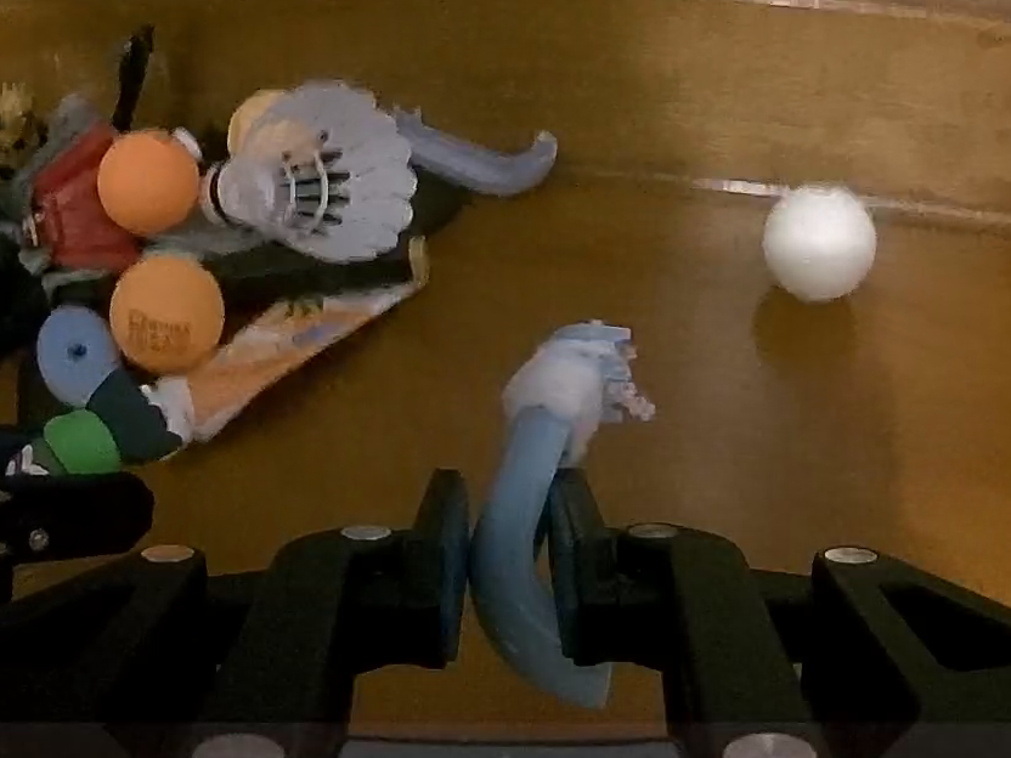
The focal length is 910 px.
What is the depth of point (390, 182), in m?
0.324
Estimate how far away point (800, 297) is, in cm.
29.9
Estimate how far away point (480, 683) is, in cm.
21.0
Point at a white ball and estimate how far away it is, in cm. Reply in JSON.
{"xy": [818, 238], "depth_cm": 28.6}
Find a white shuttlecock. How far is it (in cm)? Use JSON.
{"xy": [318, 173], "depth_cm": 32.9}
